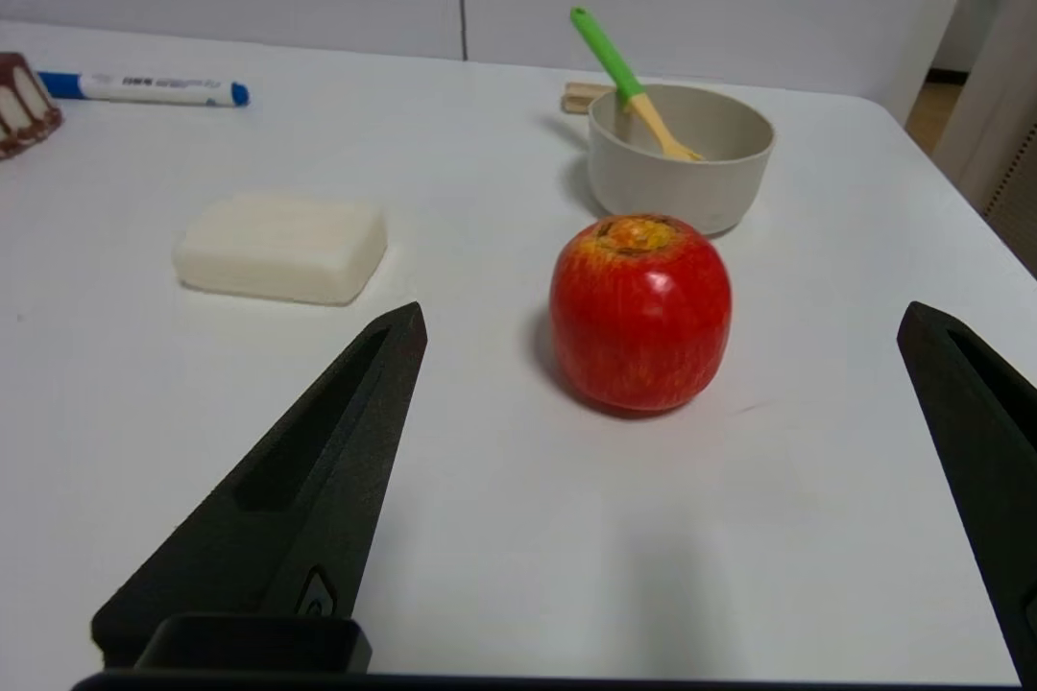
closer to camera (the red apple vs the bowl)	the red apple
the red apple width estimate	72 mm
